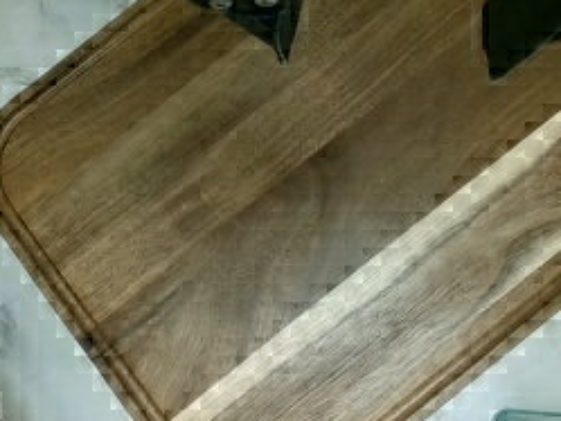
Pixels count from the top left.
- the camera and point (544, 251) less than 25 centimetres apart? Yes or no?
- No
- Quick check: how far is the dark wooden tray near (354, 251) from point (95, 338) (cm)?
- About 16.8 centimetres
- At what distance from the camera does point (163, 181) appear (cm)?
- About 43.7 centimetres
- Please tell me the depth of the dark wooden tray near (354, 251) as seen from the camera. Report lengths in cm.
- About 42.8 centimetres
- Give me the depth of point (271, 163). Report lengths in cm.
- About 43.7 centimetres
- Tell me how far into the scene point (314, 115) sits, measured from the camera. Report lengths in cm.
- About 44.0 centimetres
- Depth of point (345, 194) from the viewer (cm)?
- About 43.3 centimetres
